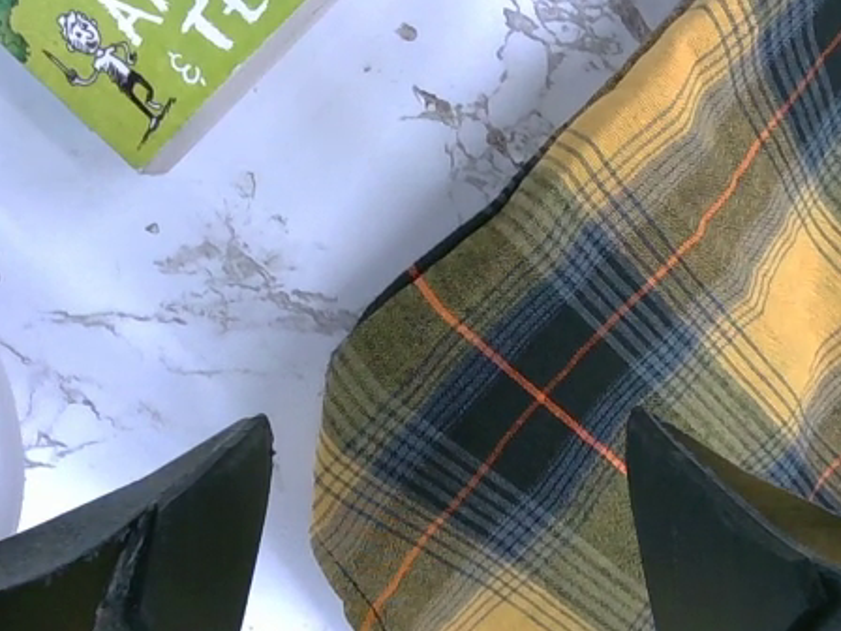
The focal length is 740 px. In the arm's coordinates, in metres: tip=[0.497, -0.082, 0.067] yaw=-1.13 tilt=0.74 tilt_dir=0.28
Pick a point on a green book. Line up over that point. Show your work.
Green book: pixel (145, 0)
Spot straight below the gripper: (433, 405)
Gap right in the image ≈ -0.053 m
Gap up in the image ≈ 0.080 m
Image right, in the arm's axes = (cos(yaw), sin(yaw)) = (cos(-1.13), sin(-1.13)) = (0.427, -0.904)
Image up, in the arm's axes = (-sin(yaw), cos(yaw)) = (0.904, 0.427)
Move = gap right × image right + gap up × image up = -0.053 × (0.427, -0.904) + 0.080 × (0.904, 0.427) = (0.050, 0.082) m
Target = tip + move = (0.497, -0.082) + (0.050, 0.082) = (0.547, 0.000) m
Length of the move = √(0.050² + 0.082²) = 0.096 m
Lined up before the move (within 0.02 m)? 0.096 ≥ 0.02, so no
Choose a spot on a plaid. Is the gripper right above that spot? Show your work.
Plaid: pixel (774, 245)
Spot straight below the gripper: (433, 405)
Gap right in the image ≈ 0.094 m
Gap up in the image ≈ 0.036 m
Image right, in the arm's axes = (cos(yaw), sin(yaw)) = (cos(-1.13), sin(-1.13)) = (0.427, -0.904)
Image up, in the arm's axes = (-sin(yaw), cos(yaw)) = (0.904, 0.427)
Move = gap right × image right + gap up × image up = 0.094 × (0.427, -0.904) + 0.036 × (0.904, 0.427) = (0.073, -0.070) m
Target = tip + move = (0.497, -0.082) + (0.073, -0.070) = (0.570, -0.152) m
Length of the move = √(0.073² + (-0.070)²) = 0.101 m
Lined up (within 0.02 m)? 0.101 ≥ 0.02, so no
